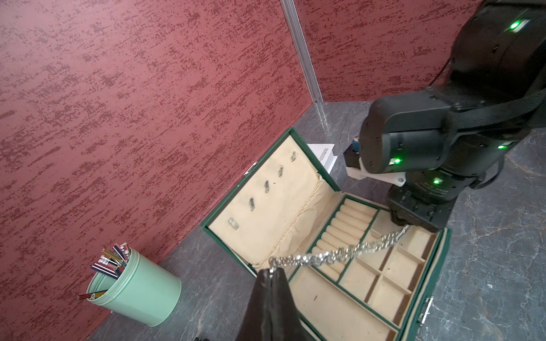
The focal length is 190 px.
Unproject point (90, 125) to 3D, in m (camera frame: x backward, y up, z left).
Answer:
(-0.455, 0.098, 0.431)

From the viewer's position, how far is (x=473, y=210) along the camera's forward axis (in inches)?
12.89

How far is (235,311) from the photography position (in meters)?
0.390

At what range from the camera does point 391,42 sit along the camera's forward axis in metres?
0.597

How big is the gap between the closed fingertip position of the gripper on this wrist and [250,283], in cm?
37.0

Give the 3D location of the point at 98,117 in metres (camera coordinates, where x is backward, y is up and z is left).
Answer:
(-0.462, 0.116, 0.416)

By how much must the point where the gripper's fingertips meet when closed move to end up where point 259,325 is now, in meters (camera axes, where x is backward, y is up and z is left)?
(0.033, 0.003, 0.004)

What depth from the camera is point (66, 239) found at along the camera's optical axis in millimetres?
472

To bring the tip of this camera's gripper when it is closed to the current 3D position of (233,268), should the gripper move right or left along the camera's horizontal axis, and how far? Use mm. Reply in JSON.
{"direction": "left", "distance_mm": 90}

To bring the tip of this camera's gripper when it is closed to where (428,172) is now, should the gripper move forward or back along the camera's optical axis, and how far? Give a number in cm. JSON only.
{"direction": "forward", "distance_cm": 11.8}

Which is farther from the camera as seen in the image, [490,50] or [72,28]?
[72,28]

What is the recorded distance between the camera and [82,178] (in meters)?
0.467

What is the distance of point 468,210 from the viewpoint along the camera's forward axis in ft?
1.087

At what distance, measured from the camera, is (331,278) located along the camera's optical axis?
0.301 m

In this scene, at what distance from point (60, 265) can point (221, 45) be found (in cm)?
71.1

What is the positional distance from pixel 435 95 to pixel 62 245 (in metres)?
0.761

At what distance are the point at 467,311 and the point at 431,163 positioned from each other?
0.231 meters

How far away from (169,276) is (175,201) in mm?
215

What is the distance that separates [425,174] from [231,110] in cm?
59.4

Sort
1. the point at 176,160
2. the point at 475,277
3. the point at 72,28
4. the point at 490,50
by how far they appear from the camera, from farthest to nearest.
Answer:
1. the point at 176,160
2. the point at 72,28
3. the point at 475,277
4. the point at 490,50

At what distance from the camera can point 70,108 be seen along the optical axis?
0.430 m

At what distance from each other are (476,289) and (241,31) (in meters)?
0.801

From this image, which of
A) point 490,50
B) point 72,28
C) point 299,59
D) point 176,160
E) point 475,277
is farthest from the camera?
point 299,59

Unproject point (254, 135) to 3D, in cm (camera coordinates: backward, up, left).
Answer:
(-76.7, 12.7, 6.5)

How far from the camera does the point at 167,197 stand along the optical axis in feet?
1.975

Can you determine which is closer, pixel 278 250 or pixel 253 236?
pixel 253 236

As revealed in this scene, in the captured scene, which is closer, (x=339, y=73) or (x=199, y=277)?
(x=199, y=277)
